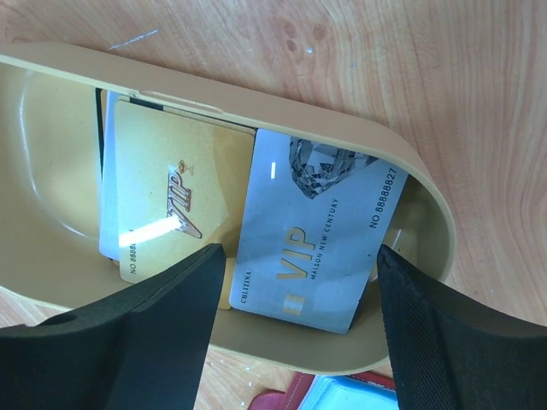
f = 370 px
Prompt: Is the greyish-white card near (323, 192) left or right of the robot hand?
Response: Right.

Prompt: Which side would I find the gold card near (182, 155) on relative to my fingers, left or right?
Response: Left.

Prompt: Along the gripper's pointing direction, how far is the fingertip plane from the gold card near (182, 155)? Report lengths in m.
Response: 0.02 m.

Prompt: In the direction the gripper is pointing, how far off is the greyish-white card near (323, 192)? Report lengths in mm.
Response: 8 mm.

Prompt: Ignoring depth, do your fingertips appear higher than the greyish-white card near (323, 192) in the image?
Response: No.

